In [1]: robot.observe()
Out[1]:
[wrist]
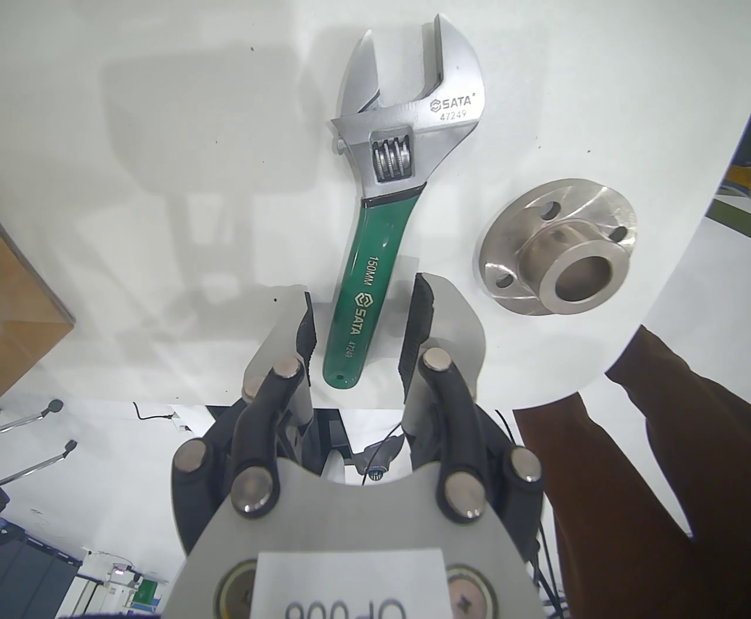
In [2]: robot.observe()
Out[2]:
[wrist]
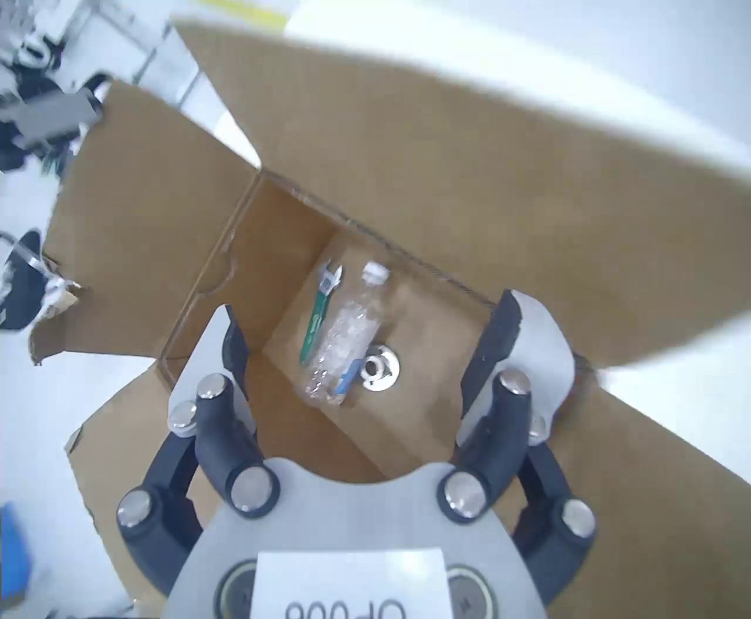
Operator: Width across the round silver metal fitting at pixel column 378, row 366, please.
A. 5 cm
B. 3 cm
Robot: A.
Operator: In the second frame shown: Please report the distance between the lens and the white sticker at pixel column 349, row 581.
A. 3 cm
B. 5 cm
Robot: B.
